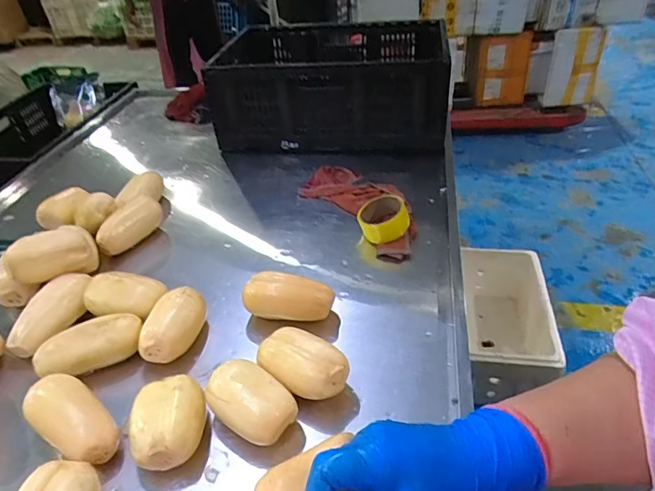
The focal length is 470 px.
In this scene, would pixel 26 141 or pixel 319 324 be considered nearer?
pixel 319 324

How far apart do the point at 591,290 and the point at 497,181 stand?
0.873 meters

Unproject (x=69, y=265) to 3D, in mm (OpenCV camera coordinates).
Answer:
(-438, 34, 796)

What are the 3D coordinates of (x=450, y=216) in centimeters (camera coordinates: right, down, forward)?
(25.2, -5.9, 96.2)

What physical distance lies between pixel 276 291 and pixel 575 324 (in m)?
1.497

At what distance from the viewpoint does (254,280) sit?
29.73 inches

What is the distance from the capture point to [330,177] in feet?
3.545

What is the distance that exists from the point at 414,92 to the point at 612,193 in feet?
5.867

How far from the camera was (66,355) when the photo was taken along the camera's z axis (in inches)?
26.06

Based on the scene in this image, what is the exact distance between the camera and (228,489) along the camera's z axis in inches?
22.07

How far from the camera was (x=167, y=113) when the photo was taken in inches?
57.36

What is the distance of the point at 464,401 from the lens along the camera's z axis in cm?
61.5

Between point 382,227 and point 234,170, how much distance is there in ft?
1.543

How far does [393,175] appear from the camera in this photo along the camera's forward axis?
3.928 ft

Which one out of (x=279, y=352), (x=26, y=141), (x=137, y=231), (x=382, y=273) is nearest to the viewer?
(x=279, y=352)

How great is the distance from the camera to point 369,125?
1.156 metres

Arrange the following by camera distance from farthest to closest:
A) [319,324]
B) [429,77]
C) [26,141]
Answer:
[26,141], [429,77], [319,324]

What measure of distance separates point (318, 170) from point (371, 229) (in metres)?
0.296

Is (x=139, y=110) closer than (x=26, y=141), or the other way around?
(x=139, y=110)

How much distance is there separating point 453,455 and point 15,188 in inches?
50.42

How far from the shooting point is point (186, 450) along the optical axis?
21.82 inches

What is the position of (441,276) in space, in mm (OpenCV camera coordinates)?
(207, 57, 853)

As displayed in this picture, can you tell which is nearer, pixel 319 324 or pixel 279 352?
pixel 279 352
